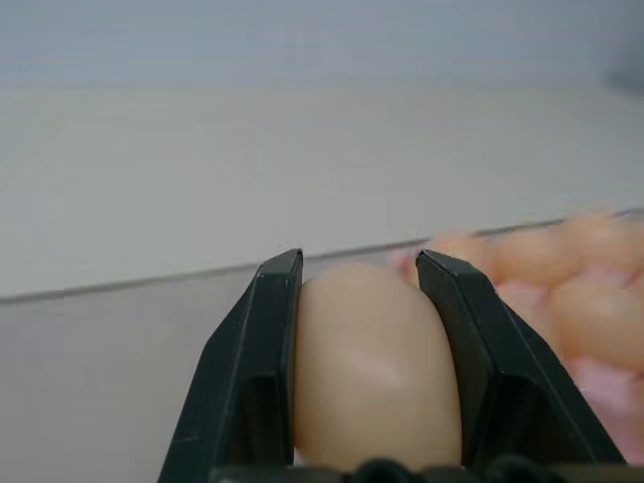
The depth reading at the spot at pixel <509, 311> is 7.4 centimetres.
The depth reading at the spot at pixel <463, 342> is 6.9 centimetres.
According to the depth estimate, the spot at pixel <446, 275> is 8.0 centimetres from the camera.
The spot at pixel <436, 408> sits 6.6 centimetres from the camera.
